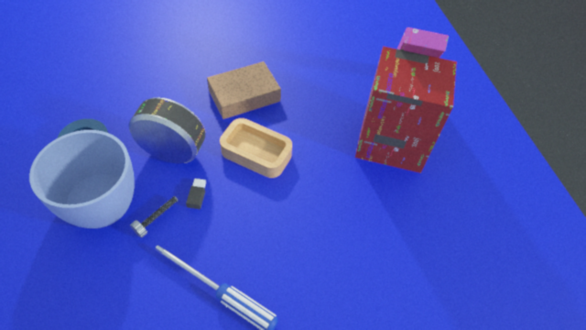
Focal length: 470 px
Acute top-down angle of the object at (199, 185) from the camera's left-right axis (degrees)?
83°.
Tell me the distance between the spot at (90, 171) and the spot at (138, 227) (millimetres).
106 mm.
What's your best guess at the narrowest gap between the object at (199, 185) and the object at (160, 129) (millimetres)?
23 mm.
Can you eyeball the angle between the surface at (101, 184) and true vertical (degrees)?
90°.
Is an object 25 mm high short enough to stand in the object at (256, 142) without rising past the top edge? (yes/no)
No.
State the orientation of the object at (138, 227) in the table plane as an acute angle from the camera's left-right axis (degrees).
49°.
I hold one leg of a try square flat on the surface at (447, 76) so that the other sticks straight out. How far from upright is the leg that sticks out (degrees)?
0°.
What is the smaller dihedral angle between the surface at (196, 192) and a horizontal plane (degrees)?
1°.
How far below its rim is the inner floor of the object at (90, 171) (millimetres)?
65 mm.
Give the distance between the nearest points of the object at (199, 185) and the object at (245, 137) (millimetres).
45 mm.
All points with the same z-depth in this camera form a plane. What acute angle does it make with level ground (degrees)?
35°.
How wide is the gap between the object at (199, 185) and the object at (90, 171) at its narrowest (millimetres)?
60 mm.
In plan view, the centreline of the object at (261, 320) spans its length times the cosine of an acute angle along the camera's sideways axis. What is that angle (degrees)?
32°.
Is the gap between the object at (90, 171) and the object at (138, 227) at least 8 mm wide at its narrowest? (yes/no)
Yes.
